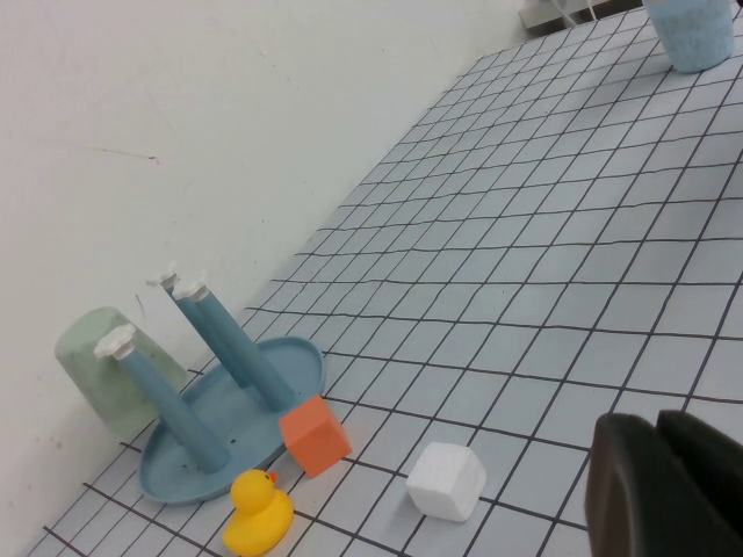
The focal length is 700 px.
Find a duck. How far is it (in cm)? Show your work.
Position in the image: (259, 522)
Edges: (235, 510), (291, 520)
Size in pixels = sqrt((291 - 235)**2 + (520 - 510)**2) = 57 px
Actual size ~ 3.8 cm
Distance = focal length * actual size / size in pixels = 700 * 3.8 / 57 = 46.7 cm
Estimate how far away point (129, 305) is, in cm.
71.9
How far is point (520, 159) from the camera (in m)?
0.789
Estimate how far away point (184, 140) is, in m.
0.763
